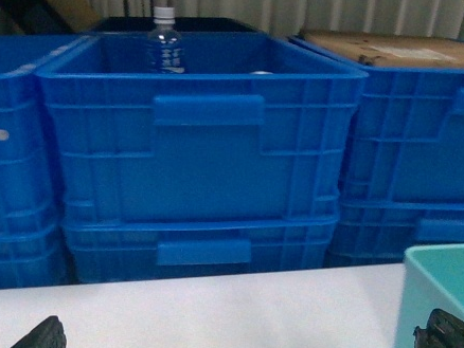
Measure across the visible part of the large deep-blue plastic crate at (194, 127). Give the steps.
Real span ≈ 29.4 cm
Opposite edges: (56, 129), (347, 126)
Span in pixels = sqrt((347 - 56)^2 + (129 - 126)^2) = 291 px
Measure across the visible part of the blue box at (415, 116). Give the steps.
Real span ≈ 15.7 cm
Opposite edges: (411, 201), (418, 69)
Span in pixels = sqrt((418 - 411)^2 + (201 - 69)^2) = 132 px
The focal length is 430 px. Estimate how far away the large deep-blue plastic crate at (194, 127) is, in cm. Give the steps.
Distance from the camera = focal length * real span / span in pixels = 430 * 29.4 / 291 = 43.4 cm
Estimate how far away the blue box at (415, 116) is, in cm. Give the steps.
Distance from the camera = focal length * real span / span in pixels = 430 * 15.7 / 132 = 51.1 cm
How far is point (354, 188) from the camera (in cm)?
52.3
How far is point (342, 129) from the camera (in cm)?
44.5
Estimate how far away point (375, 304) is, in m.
0.442
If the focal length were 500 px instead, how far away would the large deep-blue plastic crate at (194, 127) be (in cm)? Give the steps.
Distance from the camera = focal length * real span / span in pixels = 500 * 29.4 / 291 = 50.5 cm
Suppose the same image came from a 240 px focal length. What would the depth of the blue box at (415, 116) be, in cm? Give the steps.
Distance from the camera = focal length * real span / span in pixels = 240 * 15.7 / 132 = 28.5 cm
